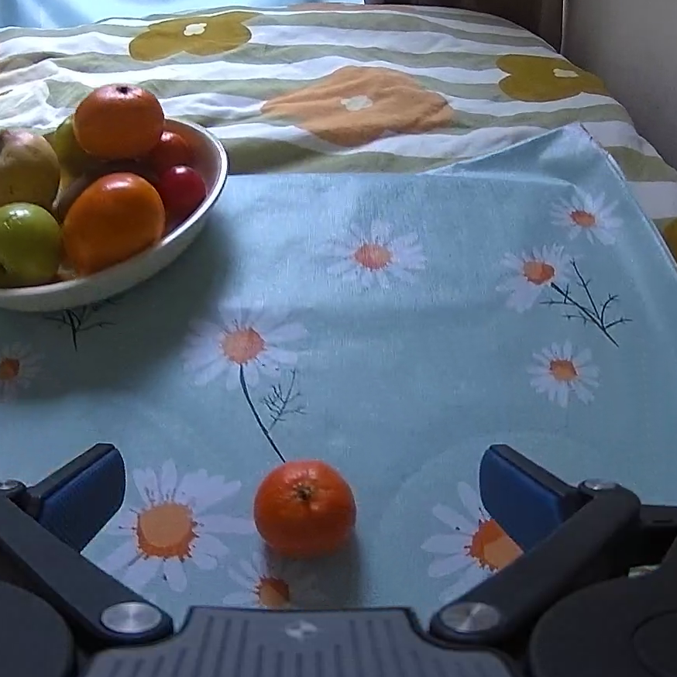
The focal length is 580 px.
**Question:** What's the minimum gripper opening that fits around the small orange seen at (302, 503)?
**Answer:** 1.5 in.

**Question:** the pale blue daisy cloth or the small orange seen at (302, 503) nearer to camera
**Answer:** The small orange.

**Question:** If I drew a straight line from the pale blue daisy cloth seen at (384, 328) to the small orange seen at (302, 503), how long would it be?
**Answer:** 4.8 in.

